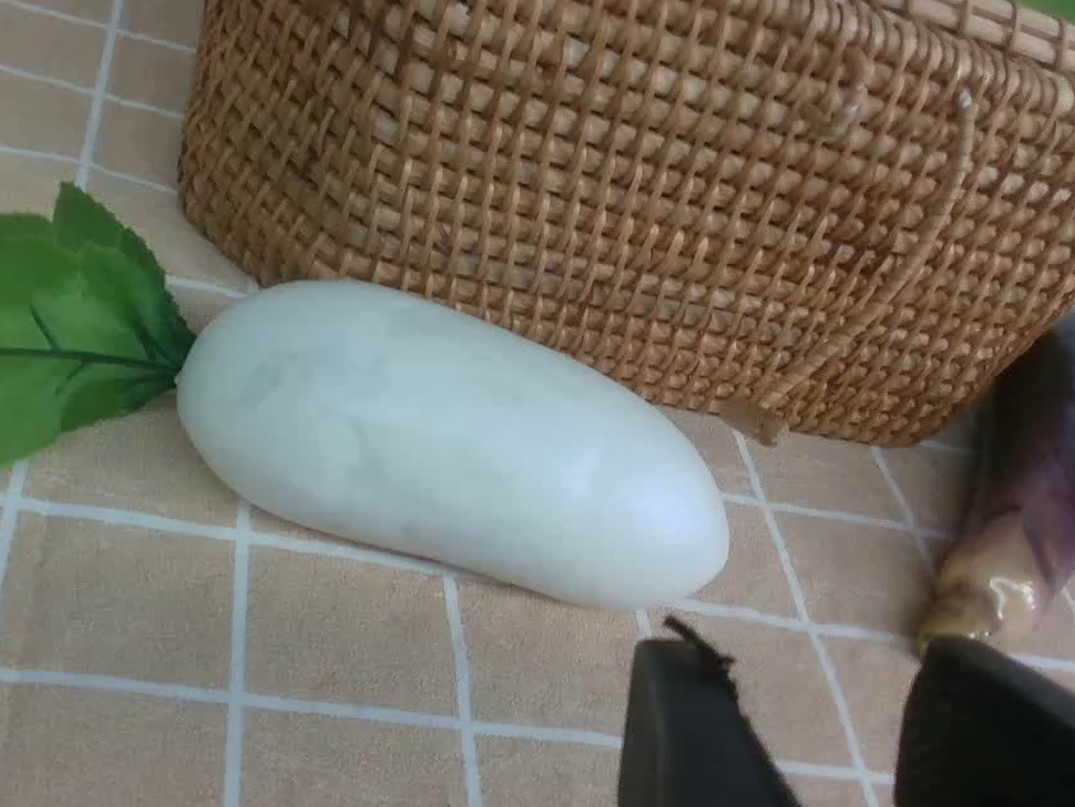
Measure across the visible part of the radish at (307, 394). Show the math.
True size ≈ 5.1 cm
Opposite edges: (280, 515), (333, 282)
Apparent size = √((333 - 280)² + (515 - 282)²) = 239 px
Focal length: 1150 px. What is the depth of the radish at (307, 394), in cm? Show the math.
Depth = focal length · true size / apparent size = 1150 · 5.1 / 239 = 24.5 cm
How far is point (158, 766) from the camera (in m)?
0.209
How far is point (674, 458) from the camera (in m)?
0.244
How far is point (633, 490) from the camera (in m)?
0.236
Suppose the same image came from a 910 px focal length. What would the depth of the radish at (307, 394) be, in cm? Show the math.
Depth = focal length · true size / apparent size = 910 · 5.1 / 239 = 19.4 cm
